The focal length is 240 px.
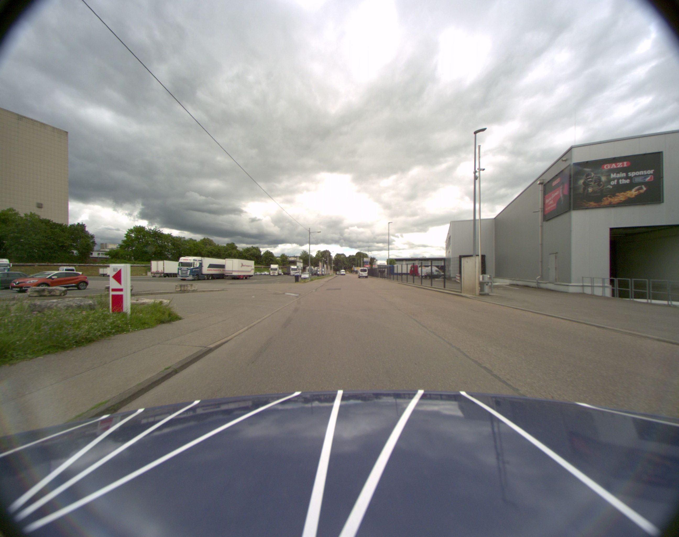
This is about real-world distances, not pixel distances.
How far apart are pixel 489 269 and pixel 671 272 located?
70.4 feet

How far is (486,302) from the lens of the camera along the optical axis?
11.0 metres

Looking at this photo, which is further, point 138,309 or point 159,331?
point 138,309

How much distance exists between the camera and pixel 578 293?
15.2m

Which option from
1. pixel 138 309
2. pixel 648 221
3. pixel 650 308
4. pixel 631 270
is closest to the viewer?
pixel 138 309

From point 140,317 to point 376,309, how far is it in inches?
302

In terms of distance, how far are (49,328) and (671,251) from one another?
92.5 feet

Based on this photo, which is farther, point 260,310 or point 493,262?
point 493,262

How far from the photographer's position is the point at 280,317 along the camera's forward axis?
8.80 m

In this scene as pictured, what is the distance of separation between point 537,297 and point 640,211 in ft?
28.1

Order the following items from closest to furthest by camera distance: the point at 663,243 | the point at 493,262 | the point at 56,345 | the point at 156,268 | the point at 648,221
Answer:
the point at 56,345
the point at 648,221
the point at 663,243
the point at 493,262
the point at 156,268

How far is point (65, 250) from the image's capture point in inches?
2592

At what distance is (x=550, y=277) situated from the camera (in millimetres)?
18248

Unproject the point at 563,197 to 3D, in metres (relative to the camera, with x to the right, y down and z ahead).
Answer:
(15.37, -5.07, 16.46)

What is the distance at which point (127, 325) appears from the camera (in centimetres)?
564

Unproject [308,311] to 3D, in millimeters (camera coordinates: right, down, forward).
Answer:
(-1327, 1679, 9963)

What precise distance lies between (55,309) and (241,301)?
24.1 ft

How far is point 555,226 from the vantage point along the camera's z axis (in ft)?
57.8

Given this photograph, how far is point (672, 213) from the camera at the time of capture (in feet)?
45.1

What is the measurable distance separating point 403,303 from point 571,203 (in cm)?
1392

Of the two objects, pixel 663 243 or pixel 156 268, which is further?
pixel 156 268

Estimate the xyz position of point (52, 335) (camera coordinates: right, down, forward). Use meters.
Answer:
(-4.84, 1.08, 4.01)

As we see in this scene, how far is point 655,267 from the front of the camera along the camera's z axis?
16.1 meters
